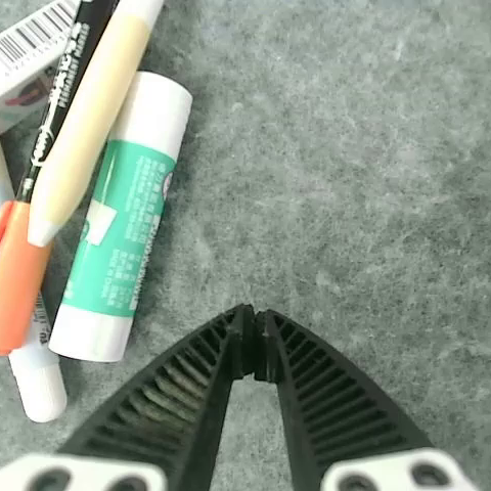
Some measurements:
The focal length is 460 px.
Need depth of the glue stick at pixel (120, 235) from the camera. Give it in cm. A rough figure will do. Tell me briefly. In this image, the depth of the glue stick at pixel (120, 235) is roughly 13cm.
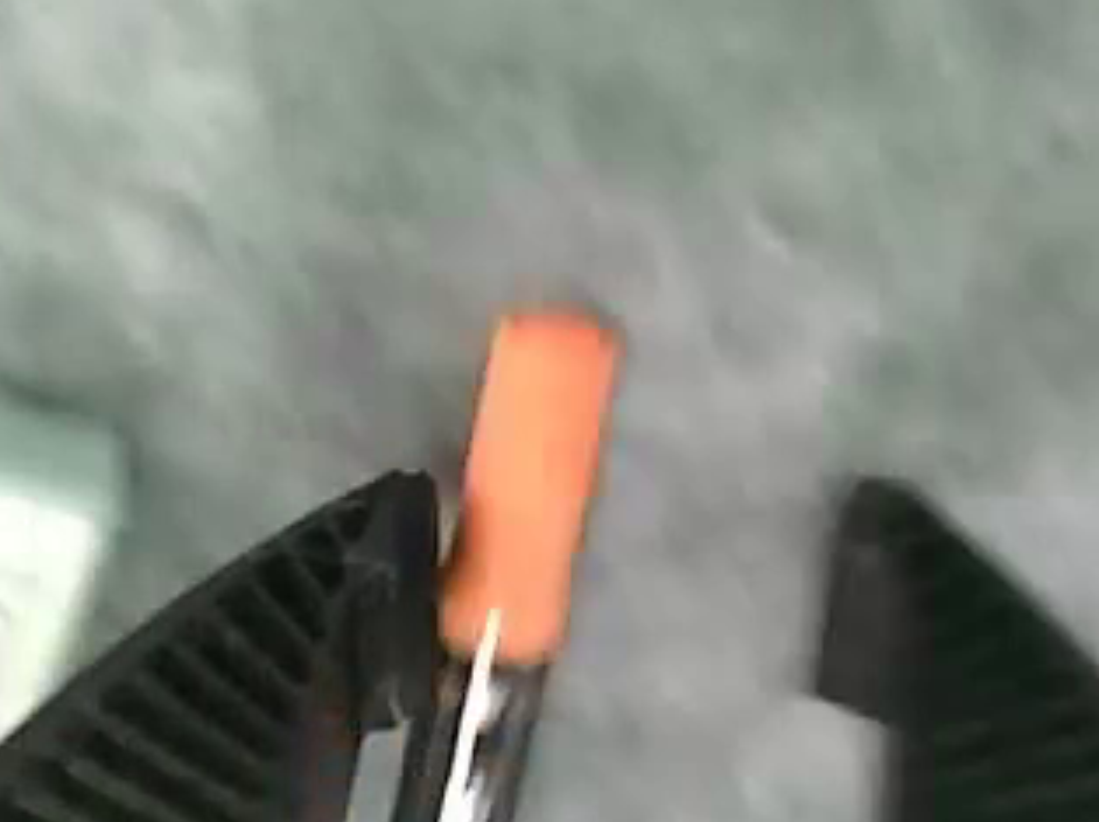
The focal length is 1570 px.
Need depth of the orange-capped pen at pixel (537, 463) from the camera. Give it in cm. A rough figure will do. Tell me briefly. In this image, the depth of the orange-capped pen at pixel (537, 463) is roughly 12cm.
